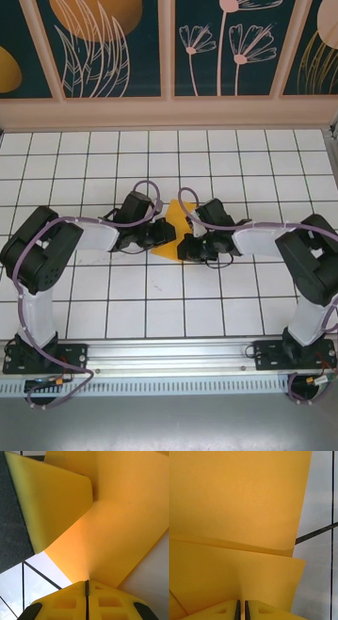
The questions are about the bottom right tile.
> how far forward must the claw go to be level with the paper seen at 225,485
Approx. 1.9 cm.
